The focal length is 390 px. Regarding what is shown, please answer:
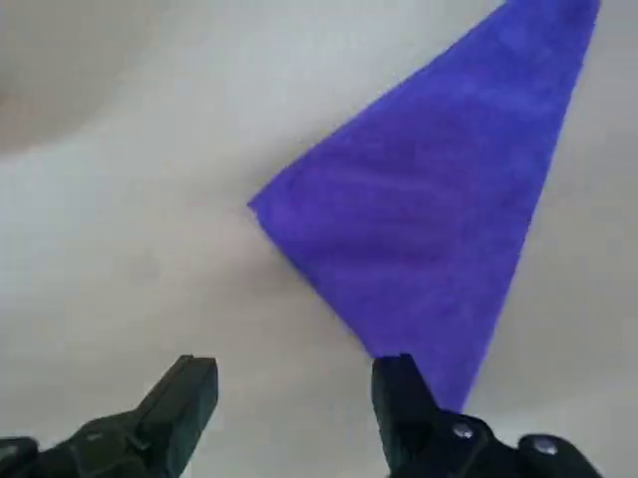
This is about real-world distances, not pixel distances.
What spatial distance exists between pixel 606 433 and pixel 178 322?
0.39m

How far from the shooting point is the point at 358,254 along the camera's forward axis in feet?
0.96

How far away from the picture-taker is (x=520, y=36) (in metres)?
0.24

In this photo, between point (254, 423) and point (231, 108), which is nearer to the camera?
point (231, 108)

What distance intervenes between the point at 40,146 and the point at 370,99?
237 millimetres

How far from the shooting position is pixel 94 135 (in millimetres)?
271

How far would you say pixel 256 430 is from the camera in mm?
356

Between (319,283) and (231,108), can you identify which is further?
(319,283)

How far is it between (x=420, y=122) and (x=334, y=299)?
0.15m

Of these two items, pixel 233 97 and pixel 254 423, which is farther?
pixel 254 423

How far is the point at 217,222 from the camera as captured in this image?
0.29 meters

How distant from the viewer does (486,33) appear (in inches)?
9.52

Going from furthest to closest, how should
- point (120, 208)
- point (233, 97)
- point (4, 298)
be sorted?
point (4, 298)
point (120, 208)
point (233, 97)

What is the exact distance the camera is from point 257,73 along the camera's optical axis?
0.25 meters

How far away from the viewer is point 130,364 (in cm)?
33.6

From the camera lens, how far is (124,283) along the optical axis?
0.31m

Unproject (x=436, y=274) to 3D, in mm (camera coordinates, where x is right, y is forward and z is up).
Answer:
(88, 297, -24)

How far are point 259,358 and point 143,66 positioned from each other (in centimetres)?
23.8

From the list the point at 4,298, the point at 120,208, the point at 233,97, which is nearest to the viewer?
the point at 233,97

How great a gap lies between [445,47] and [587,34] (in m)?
0.09

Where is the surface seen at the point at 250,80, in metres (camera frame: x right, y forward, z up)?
(-0.047, 0.256, 0.109)

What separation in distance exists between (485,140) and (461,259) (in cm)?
8.8

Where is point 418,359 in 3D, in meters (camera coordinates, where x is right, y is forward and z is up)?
(0.081, 0.325, -0.099)
